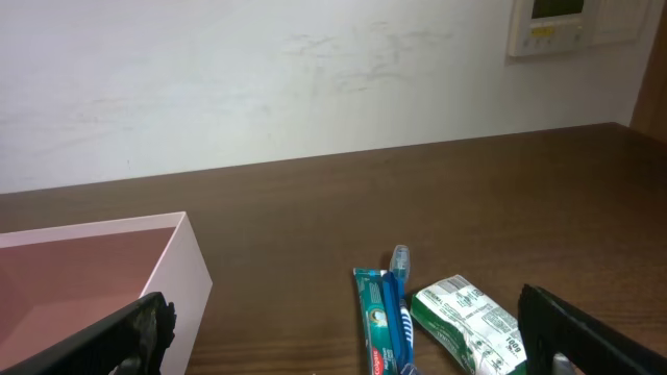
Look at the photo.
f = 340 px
Q: In this image, which is closer: the point at column 247, row 99 or the point at column 393, row 210?
A: The point at column 393, row 210
Q: In this image, which is closer: the point at column 239, row 281 or the point at column 507, row 75?
A: The point at column 239, row 281
Q: In this image, which is closer: the point at column 60, row 208 or the point at column 44, row 232?
A: The point at column 44, row 232
